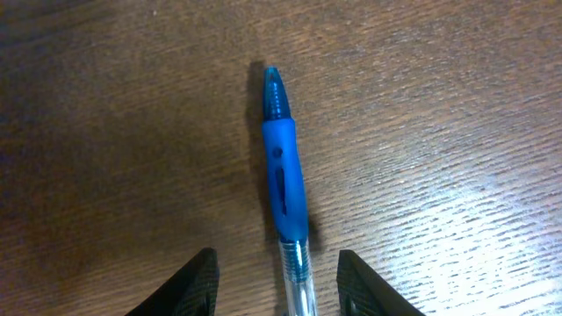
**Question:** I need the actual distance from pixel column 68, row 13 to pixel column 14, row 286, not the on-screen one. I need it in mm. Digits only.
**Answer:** 103

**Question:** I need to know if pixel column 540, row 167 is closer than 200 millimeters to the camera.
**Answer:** Yes.

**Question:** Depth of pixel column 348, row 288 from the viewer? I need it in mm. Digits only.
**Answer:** 81

